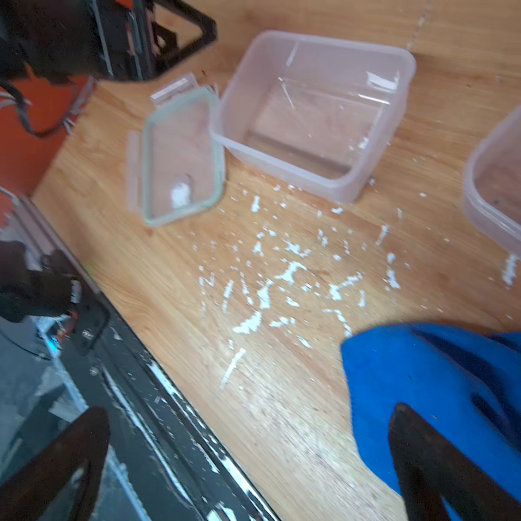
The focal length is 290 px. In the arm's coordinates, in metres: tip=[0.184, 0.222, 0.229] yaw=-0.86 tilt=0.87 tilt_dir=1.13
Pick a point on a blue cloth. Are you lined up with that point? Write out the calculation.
Blue cloth: at (484, 387)
Spot straight below the gripper: (346, 378)
Error right in the picture ≈ 0.099 m
Error up in the picture ≈ 0.000 m
Picture right, in the arm's axes = (cos(yaw), sin(yaw)) = (cos(-0.86), sin(-0.86)) = (0.652, -0.758)
Picture up, in the arm's axes = (-sin(yaw), cos(yaw)) = (0.758, 0.652)
Move = error right · picture right + error up · picture up = 0.099 · (0.652, -0.758) + 0.000 · (0.758, 0.652) = (0.065, -0.075) m
Goal = tip + move = (0.184, 0.222) + (0.065, -0.075) = (0.249, 0.147) m
Length of the move = √(0.065² + (-0.075)²) = 0.099 m
Lined up (within 0.02 m)? 0.099 ≥ 0.02, so no
